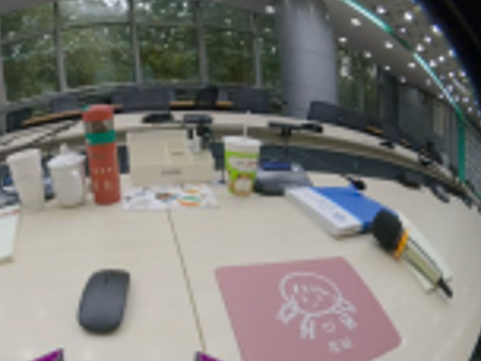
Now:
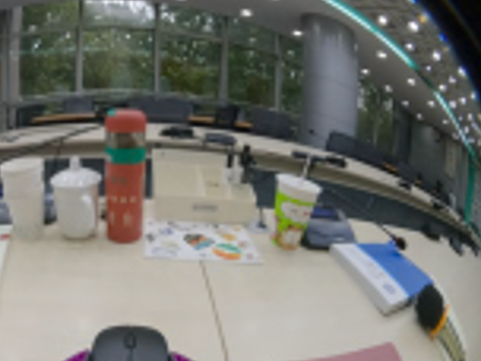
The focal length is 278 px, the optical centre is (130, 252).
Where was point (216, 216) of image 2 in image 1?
[182, 178]
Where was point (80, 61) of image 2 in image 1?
[61, 60]
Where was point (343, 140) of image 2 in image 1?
[324, 109]
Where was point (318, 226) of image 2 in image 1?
[271, 176]
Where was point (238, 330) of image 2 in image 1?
[193, 249]
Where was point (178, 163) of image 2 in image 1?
[148, 140]
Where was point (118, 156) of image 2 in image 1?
[94, 139]
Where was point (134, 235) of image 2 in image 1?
[115, 198]
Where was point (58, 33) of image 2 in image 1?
[37, 36]
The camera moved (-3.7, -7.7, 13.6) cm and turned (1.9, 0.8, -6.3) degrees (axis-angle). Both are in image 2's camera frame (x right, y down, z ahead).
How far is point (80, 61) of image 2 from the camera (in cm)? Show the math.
In image 1: (61, 60)
Lens distortion: too large to triangulate
Estimated depth ≈ 404.1 cm
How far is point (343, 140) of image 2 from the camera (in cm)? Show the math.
In image 1: (324, 109)
Lens distortion: too large to triangulate
Estimated depth ≈ 252.5 cm
